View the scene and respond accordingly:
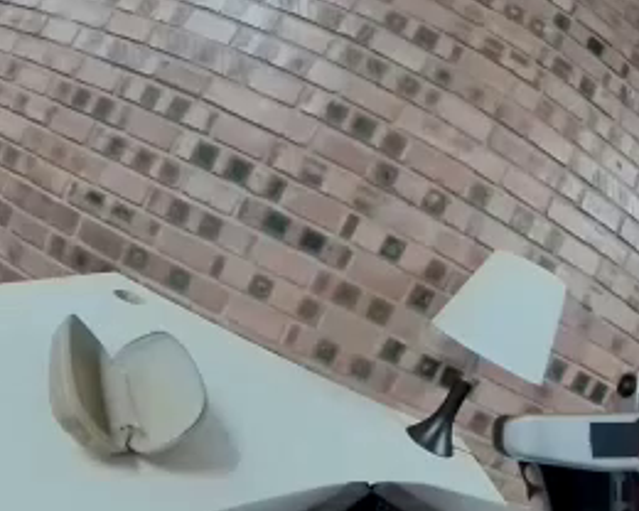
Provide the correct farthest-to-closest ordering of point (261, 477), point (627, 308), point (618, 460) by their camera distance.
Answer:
point (627, 308)
point (261, 477)
point (618, 460)

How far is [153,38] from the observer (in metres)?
0.714

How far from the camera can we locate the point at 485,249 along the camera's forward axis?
692 mm

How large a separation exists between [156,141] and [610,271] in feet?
3.300

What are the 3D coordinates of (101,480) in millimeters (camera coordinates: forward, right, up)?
(237, -172, -169)

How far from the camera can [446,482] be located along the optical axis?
48.1 cm

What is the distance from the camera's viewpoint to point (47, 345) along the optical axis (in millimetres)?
366

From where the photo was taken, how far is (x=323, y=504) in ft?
0.283

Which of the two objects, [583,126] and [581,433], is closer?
[581,433]

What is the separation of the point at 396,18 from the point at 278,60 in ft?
0.846

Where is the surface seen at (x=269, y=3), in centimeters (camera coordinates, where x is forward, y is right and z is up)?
(70.6, -11.2, 52.6)

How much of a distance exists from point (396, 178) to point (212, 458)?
56.8cm

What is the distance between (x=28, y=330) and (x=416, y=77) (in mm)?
760

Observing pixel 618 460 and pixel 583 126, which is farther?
pixel 583 126

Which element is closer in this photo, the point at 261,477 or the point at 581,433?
the point at 581,433

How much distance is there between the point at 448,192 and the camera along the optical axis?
2.280 ft

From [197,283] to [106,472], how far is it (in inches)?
19.03

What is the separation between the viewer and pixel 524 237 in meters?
0.689

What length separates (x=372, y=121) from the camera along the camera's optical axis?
69.9 centimetres

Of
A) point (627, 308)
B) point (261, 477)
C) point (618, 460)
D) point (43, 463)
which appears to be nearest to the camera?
point (618, 460)

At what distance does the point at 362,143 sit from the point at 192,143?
331 millimetres

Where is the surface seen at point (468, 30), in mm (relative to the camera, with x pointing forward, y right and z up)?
(692, 303, 484)

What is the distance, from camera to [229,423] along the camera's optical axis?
1.348ft
